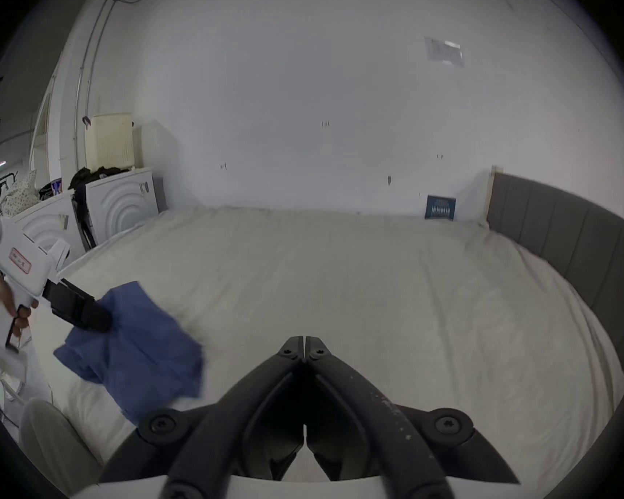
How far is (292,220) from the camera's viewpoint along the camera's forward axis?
89.8 cm

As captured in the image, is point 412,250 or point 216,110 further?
point 216,110

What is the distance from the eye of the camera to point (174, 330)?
0.772 ft

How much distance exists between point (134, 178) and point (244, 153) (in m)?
0.80

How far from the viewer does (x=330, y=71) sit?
80.8 centimetres

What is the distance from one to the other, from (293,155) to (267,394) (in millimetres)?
1141

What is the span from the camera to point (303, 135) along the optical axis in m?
0.99

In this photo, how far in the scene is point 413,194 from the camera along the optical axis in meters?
1.00

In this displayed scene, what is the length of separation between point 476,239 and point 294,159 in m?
0.97

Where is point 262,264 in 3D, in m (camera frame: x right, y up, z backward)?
(-0.132, -0.041, -0.543)

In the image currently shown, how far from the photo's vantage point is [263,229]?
79.3 centimetres

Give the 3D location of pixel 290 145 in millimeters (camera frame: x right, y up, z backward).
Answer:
(-115, 565, -1029)

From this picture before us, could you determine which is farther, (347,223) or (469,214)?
(469,214)

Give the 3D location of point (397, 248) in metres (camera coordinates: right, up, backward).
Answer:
(0.270, 0.003, -0.620)

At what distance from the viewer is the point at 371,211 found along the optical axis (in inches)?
42.69

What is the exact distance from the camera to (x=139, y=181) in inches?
40.74

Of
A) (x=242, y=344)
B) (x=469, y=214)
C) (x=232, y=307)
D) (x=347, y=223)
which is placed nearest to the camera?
(x=242, y=344)

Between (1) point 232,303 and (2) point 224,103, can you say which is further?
(2) point 224,103

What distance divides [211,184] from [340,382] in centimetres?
142.5

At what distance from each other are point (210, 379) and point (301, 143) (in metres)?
1.09

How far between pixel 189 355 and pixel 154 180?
171.8cm

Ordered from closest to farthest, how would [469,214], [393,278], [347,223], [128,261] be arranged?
1. [393,278]
2. [128,261]
3. [347,223]
4. [469,214]

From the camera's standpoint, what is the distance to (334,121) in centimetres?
93.0
